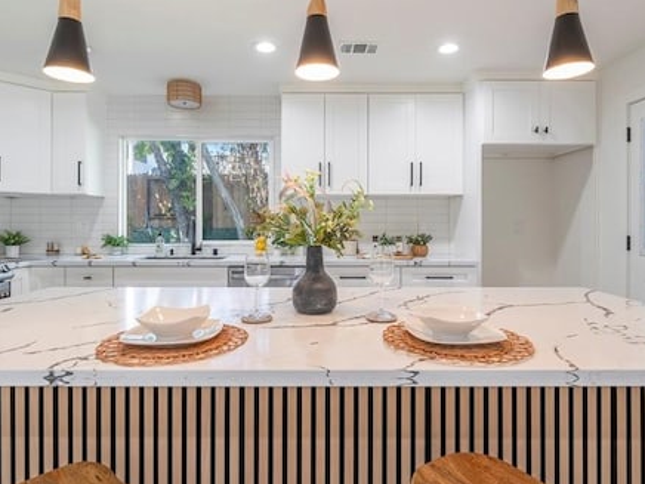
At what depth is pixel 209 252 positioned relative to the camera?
399 centimetres

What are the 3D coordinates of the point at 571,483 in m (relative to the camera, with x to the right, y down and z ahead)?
(0.68, 0.67, 1.27)

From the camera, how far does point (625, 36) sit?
2845 millimetres

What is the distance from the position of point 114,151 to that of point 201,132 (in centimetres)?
88

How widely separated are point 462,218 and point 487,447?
2801 millimetres

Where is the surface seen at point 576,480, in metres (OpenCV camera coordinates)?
(0.70, 0.66, 1.27)

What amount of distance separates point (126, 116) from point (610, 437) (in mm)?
4137

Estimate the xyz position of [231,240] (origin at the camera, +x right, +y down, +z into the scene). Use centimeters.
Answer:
(-92, -2, 408)

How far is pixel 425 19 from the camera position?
8.26ft

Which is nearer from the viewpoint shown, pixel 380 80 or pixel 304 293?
pixel 304 293

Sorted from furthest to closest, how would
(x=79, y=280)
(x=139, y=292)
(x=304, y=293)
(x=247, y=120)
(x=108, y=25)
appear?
(x=247, y=120) → (x=79, y=280) → (x=108, y=25) → (x=139, y=292) → (x=304, y=293)

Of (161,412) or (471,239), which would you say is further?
(471,239)

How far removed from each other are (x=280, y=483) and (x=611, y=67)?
374cm

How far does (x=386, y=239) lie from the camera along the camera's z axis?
3929 mm

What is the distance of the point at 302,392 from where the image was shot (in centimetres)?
119

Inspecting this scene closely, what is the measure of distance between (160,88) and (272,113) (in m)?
1.08

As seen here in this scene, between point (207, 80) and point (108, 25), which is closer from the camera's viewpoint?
point (108, 25)

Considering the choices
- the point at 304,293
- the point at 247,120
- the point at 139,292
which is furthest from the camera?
the point at 247,120

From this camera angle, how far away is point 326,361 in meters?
1.08

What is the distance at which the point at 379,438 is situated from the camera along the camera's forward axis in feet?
3.99

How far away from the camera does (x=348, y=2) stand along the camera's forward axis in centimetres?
226

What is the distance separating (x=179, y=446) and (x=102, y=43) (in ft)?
8.85

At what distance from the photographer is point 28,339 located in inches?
46.0
